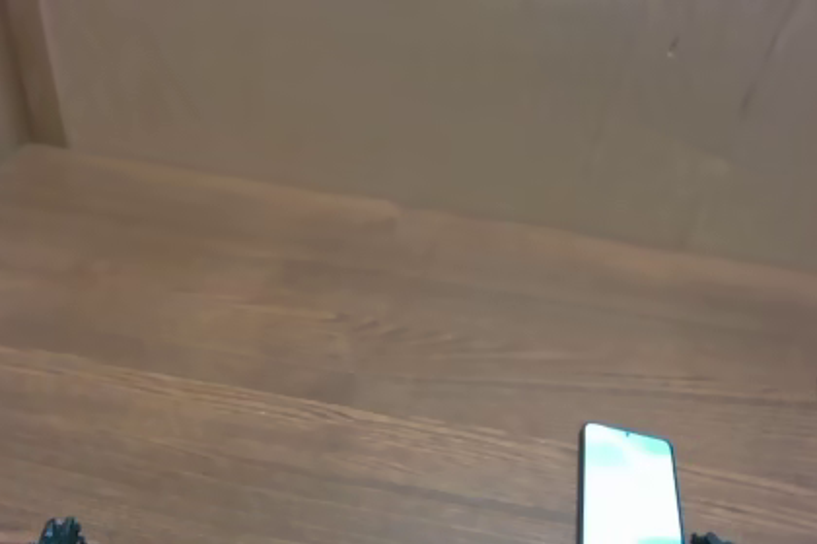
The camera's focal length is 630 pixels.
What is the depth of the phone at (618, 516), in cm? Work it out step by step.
Actual size ≈ 7.9 cm
Edge pixels: (580, 516), (681, 516)
Size in the image = 681 - 580 = 101 px
Distance = focal length × actual size / size in the image = 630 × 7.9 / 101 = 49.3 cm
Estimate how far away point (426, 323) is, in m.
0.637
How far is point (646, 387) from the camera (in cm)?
59.8
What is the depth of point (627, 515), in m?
0.475
